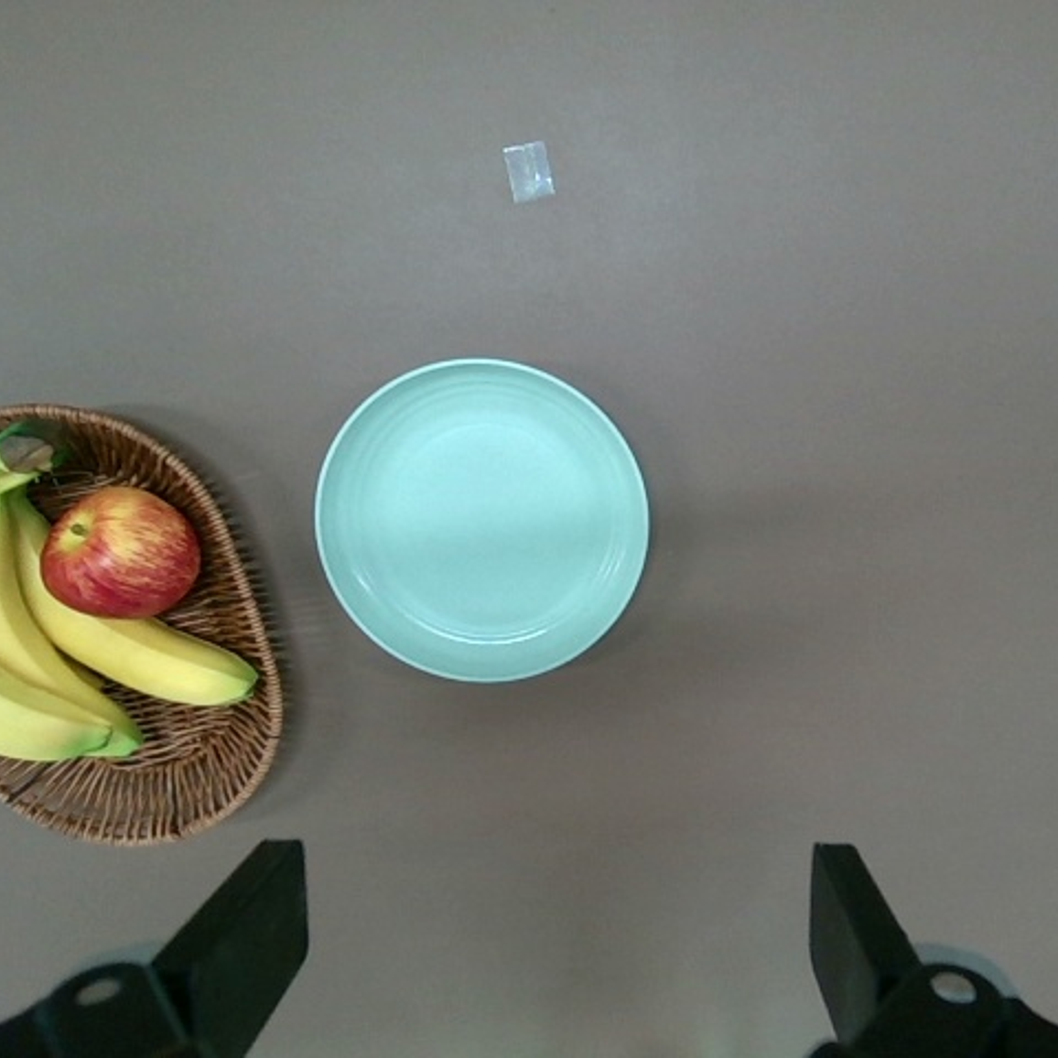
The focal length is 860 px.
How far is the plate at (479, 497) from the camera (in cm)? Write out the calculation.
Physical size ≈ 19.8 cm
Edges: (316, 520), (649, 520)
Size in the image = 649 - 316 = 333 px
Distance from the camera = focal length * physical size / size in the image = 860 * 19.8 / 333 = 51.1 cm
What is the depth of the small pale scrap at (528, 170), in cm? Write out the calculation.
Physical size ≈ 3.2 cm
Edges: (523, 143), (535, 200)
Size in the image = sqrt((535 - 523)^2 + (200 - 143)^2) = 58 px
Distance from the camera = focal length * physical size / size in the image = 860 * 3.2 / 58 = 47.4 cm
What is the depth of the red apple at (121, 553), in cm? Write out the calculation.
Physical size ≈ 7.1 cm
Edges: (121, 488), (121, 616)
Size in the image = 616 - 488 = 128 px
Distance from the camera = focal length * physical size / size in the image = 860 * 7.1 / 128 = 47.7 cm
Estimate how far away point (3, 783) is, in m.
0.53
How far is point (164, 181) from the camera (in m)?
0.48
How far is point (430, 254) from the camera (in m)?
0.50
